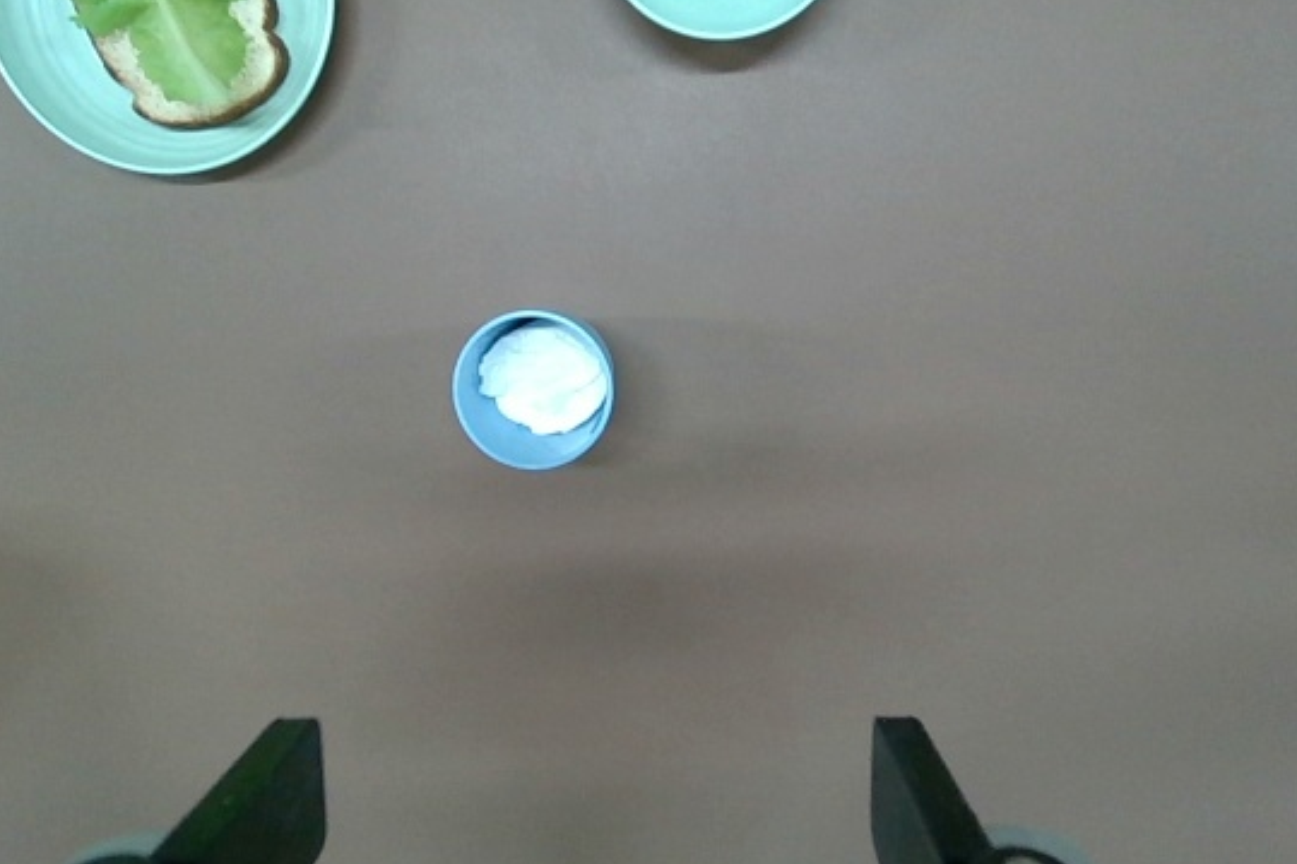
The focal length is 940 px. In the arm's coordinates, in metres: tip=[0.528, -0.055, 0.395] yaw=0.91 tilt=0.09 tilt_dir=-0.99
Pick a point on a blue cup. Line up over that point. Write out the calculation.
Blue cup: pixel (494, 434)
Spot straight below the gripper: (662, 372)
Offset right in the image ≈ -0.095 m
Offset up in the image ≈ -0.028 m
Image right, in the arm's axes = (cos(yaw), sin(yaw)) = (cos(0.91), sin(0.91)) = (0.614, 0.790)
Image up, in the arm's axes = (-sin(yaw), cos(yaw)) = (-0.790, 0.614)
Move = offset right * image right + offset up * image up = -0.095 * (0.614, 0.790) + (-0.028) * (-0.790, 0.614) = (-0.036, -0.092) m
Target = tip + move = (0.528, -0.055) + (-0.036, -0.092) = (0.492, -0.147) m
Length of the move = sqrt((-0.036)^2 + (-0.092)^2) = 0.099 m
Lined up before the move (within 0.02 m)? 0.099 >= 0.02, so no
